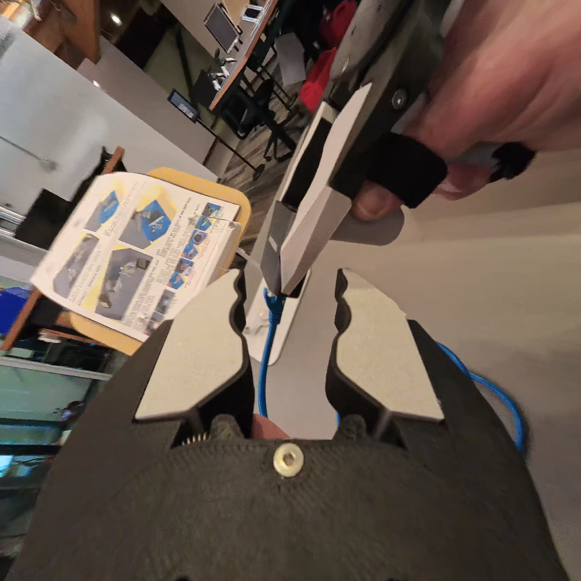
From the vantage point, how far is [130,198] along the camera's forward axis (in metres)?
0.47

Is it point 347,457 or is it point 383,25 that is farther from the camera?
point 383,25

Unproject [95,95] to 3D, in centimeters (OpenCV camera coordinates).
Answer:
(-284.6, -283.8, 355.2)

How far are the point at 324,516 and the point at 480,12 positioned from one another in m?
0.17

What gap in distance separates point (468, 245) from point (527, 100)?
236 millimetres

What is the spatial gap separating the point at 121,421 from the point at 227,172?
17.452 ft

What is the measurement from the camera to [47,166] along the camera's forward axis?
3316 mm

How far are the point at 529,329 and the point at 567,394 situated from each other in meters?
0.06

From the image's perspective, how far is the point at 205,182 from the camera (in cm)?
46.4

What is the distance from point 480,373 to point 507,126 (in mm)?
225

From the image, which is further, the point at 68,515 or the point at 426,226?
the point at 426,226

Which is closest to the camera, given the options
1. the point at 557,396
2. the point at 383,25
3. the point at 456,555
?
the point at 456,555

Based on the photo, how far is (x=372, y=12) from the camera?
0.11 meters

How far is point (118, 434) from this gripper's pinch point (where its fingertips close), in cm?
10.5

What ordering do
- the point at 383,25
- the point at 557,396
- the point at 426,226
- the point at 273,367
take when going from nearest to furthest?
the point at 383,25
the point at 557,396
the point at 426,226
the point at 273,367

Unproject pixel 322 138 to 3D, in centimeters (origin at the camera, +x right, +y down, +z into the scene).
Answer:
(2.0, -9.4, 15.0)

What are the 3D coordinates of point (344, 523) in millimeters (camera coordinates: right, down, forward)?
(9, 39, 41)

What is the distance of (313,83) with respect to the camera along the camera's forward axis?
2.26 meters

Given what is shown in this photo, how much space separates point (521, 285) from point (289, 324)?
338 mm

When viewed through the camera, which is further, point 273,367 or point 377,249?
point 273,367

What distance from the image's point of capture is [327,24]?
253.7cm

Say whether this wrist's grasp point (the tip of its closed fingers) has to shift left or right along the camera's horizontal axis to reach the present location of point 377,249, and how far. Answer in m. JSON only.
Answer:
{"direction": "right", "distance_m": 0.141}

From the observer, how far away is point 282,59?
9.452ft

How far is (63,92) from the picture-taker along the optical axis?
131.98 inches

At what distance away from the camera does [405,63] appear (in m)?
0.08

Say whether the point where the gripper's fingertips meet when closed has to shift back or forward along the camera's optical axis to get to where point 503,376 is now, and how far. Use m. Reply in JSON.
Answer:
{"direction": "forward", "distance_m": 0.084}

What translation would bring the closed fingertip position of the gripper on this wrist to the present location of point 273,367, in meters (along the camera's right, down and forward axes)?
(-0.032, 0.158, 0.325)
